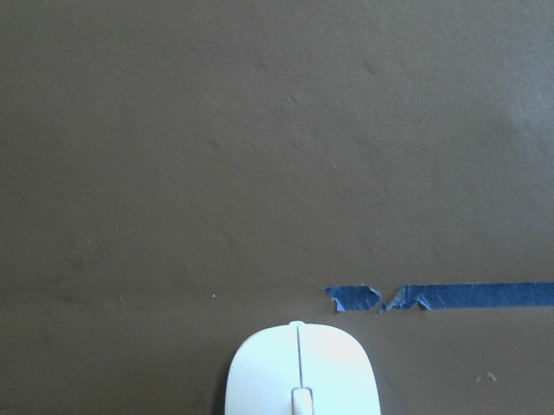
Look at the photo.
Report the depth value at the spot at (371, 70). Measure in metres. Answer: 0.158
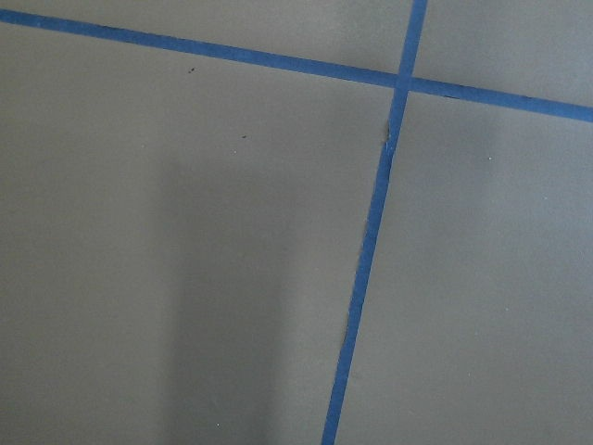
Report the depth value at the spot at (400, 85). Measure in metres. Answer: 0.316
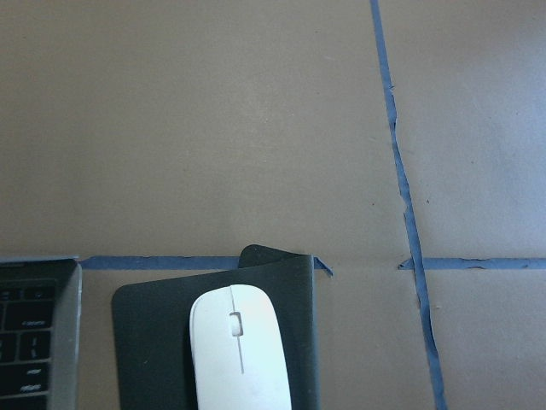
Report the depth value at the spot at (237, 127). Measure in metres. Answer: 0.342
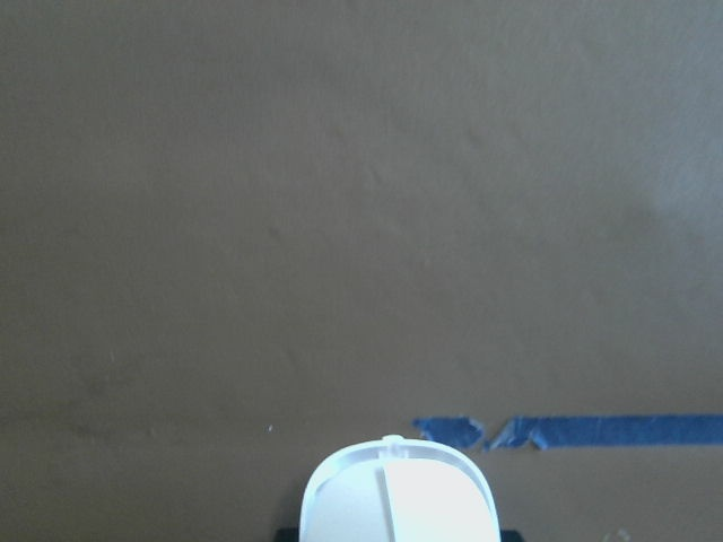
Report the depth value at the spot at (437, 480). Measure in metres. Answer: 0.149
